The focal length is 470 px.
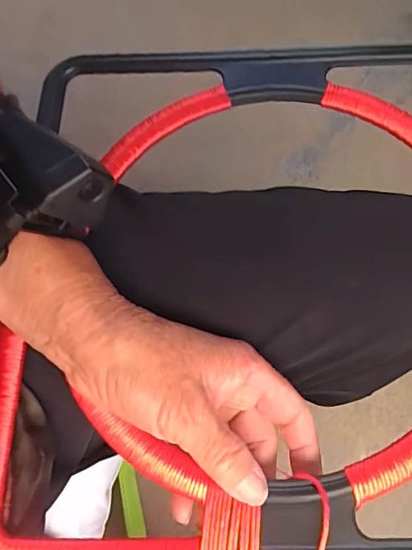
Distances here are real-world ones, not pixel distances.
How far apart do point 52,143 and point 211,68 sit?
172 mm

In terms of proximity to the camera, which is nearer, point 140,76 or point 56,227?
point 56,227

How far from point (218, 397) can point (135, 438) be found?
0.052 m

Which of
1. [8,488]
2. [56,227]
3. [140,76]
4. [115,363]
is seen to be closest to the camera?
[115,363]

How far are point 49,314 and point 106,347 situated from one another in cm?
3.6

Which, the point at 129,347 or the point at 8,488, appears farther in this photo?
the point at 8,488

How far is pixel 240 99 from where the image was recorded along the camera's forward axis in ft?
1.120

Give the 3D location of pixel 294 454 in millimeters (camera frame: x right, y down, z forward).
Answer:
(51, 102, 264)

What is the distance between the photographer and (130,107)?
1.330 ft

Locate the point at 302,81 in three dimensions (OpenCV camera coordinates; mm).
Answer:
(72, -142, 337)

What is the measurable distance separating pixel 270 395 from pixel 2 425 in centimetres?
14.9

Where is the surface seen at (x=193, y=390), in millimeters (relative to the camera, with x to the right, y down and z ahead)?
(-5, 55, 229)

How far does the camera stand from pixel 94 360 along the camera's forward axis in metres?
0.232

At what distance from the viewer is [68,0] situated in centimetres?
147.8

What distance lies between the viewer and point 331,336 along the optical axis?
275 millimetres

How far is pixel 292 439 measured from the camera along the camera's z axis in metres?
0.264

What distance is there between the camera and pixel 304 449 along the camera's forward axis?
0.262 meters

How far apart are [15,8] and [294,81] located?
5.277 ft

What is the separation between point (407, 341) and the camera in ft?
0.886

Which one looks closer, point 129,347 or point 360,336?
point 129,347

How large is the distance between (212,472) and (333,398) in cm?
14.7

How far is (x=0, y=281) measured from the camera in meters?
0.257

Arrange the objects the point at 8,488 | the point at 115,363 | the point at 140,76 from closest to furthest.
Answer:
the point at 115,363
the point at 8,488
the point at 140,76
